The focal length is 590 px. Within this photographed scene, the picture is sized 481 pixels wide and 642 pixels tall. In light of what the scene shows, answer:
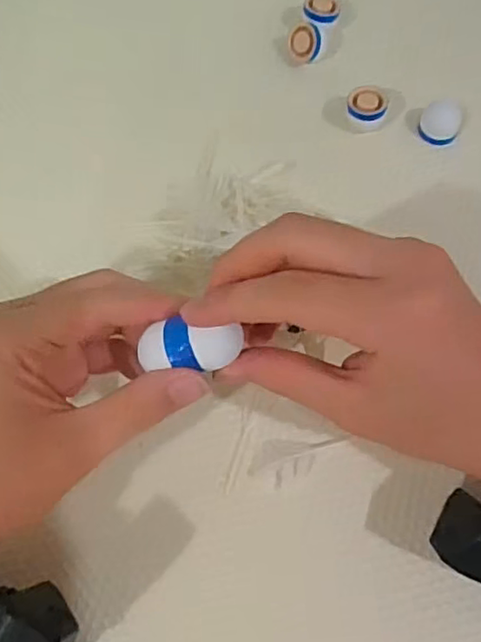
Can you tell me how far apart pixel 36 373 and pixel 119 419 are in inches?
1.57

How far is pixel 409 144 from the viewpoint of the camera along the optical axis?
0.397m

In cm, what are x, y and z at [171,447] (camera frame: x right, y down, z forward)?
(-3.8, 7.0, 33.7)

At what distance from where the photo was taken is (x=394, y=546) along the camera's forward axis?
315 millimetres

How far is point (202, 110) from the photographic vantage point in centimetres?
46.6

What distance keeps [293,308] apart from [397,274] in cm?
4.0

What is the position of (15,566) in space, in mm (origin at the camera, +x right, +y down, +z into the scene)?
(-116, 127, 319)

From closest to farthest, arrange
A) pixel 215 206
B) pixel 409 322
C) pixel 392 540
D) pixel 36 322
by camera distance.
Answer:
pixel 409 322 → pixel 36 322 → pixel 392 540 → pixel 215 206

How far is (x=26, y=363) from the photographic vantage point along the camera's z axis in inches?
9.71

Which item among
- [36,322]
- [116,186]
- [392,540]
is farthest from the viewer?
[116,186]

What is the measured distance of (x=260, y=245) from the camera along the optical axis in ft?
0.751

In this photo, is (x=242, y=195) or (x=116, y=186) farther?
(x=116, y=186)

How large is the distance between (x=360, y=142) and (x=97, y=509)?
28.3 cm

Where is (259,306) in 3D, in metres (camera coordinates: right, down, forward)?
(0.007, -0.006, 0.226)

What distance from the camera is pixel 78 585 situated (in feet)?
1.043

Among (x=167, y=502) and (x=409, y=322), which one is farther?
(x=167, y=502)

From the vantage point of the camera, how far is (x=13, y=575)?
12.50 inches

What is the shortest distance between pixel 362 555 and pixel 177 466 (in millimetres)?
109

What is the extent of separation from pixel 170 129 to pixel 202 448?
26.1 cm

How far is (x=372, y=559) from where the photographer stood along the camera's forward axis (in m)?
0.314

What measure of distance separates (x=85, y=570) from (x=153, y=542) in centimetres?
3.7

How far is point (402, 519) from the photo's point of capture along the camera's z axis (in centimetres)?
31.8

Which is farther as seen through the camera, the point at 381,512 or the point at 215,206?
the point at 215,206
